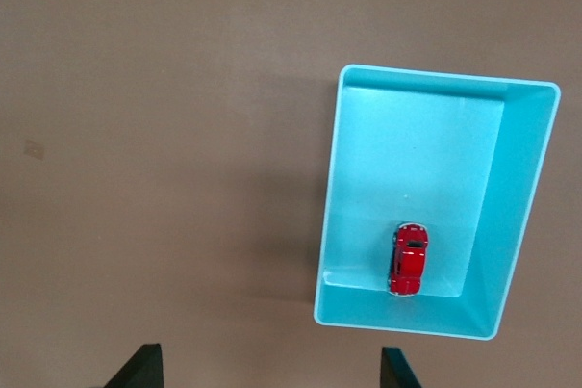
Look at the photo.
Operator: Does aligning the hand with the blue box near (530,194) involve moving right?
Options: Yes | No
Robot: Yes
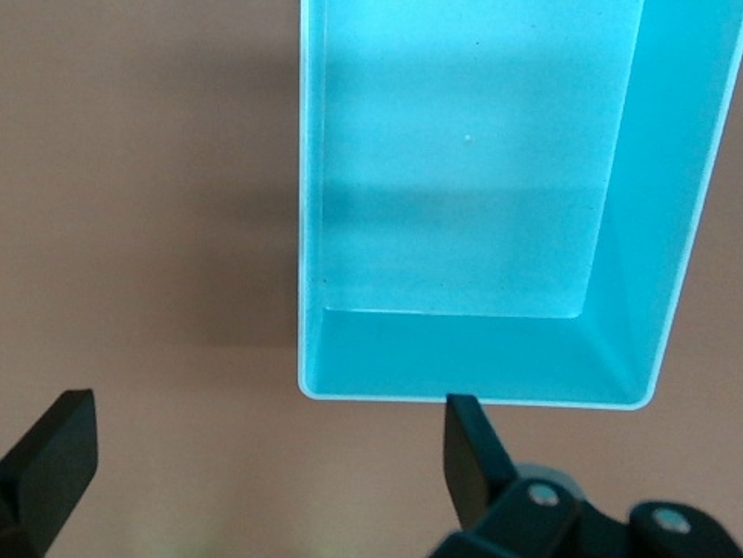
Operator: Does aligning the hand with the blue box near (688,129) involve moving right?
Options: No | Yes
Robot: Yes
